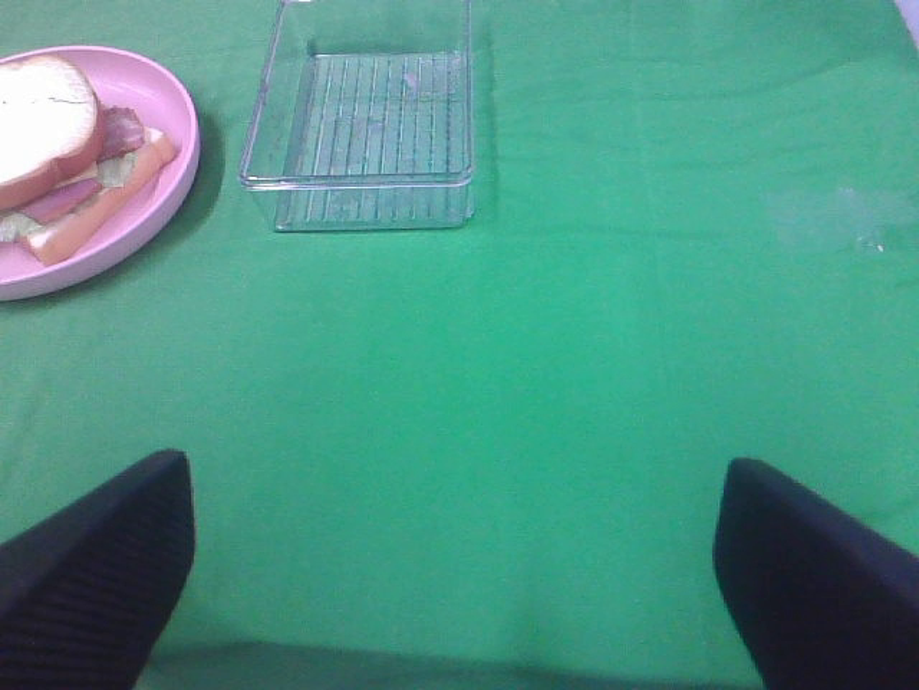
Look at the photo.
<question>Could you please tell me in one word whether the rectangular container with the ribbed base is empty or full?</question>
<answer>Empty</answer>
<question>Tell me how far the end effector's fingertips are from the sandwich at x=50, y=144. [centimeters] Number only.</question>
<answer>40</answer>
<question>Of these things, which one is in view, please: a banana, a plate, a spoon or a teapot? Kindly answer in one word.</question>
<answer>Plate</answer>
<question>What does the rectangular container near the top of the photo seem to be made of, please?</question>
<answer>It seems to be made of clear plastic.</answer>
